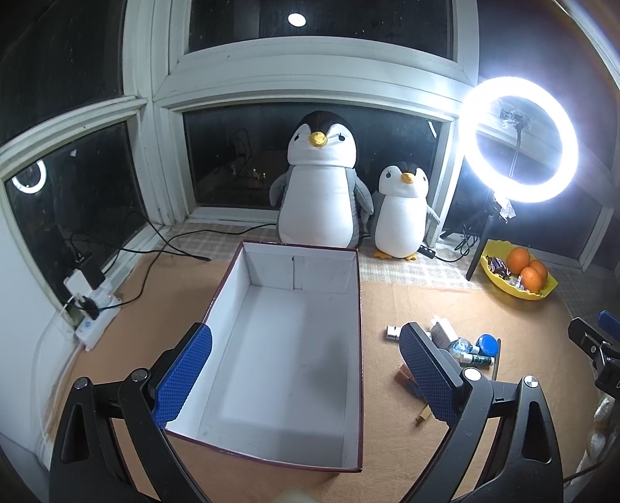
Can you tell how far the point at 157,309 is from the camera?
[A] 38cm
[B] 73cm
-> A
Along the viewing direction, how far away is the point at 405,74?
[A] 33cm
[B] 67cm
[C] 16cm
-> A
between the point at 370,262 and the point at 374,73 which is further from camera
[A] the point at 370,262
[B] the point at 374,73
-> A
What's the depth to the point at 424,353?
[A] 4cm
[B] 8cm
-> B
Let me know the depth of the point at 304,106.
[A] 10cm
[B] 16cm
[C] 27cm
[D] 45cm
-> D
